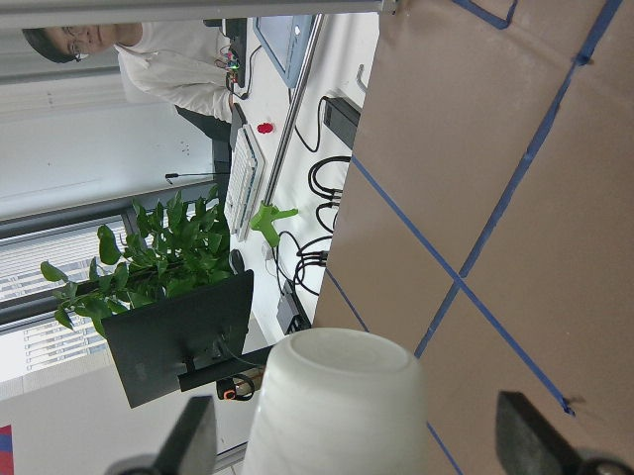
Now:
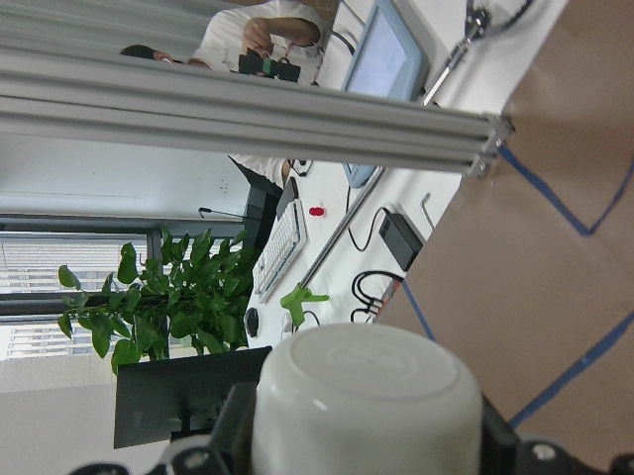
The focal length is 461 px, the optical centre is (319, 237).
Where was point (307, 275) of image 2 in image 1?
[268, 190]
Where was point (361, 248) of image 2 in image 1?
[313, 149]
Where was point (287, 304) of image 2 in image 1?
[257, 225]
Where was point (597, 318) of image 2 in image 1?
[530, 109]
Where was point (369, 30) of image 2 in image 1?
out of view
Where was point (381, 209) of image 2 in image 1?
[322, 99]
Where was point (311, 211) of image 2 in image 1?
[260, 129]
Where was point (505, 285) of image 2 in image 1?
[441, 115]
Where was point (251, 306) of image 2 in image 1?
[232, 248]
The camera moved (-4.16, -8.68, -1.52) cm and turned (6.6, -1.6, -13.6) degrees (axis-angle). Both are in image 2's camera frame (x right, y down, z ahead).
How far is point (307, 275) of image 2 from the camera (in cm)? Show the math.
Same point in image 1: (268, 190)
Lens distortion: small
Corrected for the turn = (268, 190) rotated by (-6.6, 1.6, 13.6) degrees = (287, 234)
Disparity in y = 234 - 275 = -41 px
Pixels from centre = 234 - 237 = -3 px
Depth = (focal length * move down - pixels from centre * move ahead) / disparity = (461 * (-8.68) - (-3) * (-1.52)) / (-41) = (-4001.48 - 4.56) / (-41) = -4006.04 / (-41) = 97.7 cm
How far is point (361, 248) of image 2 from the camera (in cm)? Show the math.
Same point in image 1: (313, 149)
Lens distortion: small
Corrected for the turn = (313, 149) rotated by (-6.6, 1.6, 13.6) degrees = (340, 205)
Disparity in y = 205 - 248 = -43 px
Pixels from centre = 205 - 237 = -32 px
Depth = (focal length * move down - pixels from centre * move ahead) / disparity = (461 * (-8.68) - (-32) * (-1.52)) / (-43) = (-4001.48 - 48.64) / (-43) = -4050.12 / (-43) = 94.2 cm
